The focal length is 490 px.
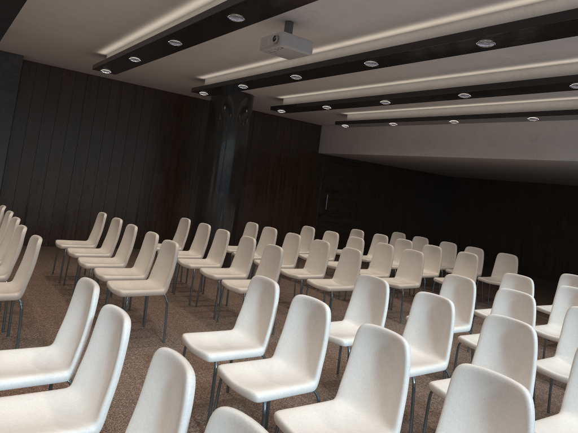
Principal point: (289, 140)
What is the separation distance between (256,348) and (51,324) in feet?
8.15

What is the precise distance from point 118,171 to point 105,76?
5.92 feet

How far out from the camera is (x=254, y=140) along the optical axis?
1117cm

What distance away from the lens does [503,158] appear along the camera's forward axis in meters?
8.25

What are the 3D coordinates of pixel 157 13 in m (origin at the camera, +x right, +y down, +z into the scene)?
(-1.34, -1.30, 5.04)

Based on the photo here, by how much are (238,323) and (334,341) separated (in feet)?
2.49

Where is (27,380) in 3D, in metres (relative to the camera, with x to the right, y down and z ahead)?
(-1.30, 1.20, 2.46)

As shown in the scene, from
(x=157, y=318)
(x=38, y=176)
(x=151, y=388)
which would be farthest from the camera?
(x=38, y=176)

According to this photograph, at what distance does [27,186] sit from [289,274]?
508 cm

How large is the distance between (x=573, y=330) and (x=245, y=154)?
610cm

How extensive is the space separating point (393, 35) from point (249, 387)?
3.41 metres

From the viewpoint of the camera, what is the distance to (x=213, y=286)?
718 cm

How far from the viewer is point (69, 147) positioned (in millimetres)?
8894

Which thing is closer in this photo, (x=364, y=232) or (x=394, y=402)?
(x=394, y=402)

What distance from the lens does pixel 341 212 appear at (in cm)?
1273

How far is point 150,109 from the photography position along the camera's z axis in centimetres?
977

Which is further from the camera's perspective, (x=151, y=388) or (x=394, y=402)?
(x=394, y=402)

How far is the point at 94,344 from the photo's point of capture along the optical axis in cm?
244

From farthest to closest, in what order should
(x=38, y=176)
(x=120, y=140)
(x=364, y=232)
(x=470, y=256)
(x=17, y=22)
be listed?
(x=364, y=232) → (x=120, y=140) → (x=38, y=176) → (x=470, y=256) → (x=17, y=22)

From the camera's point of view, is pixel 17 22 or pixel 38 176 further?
pixel 38 176

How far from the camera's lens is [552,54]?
4.80 metres

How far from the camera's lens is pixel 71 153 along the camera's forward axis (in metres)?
8.91

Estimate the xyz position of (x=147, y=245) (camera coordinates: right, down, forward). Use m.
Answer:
(-1.55, 1.16, 5.42)
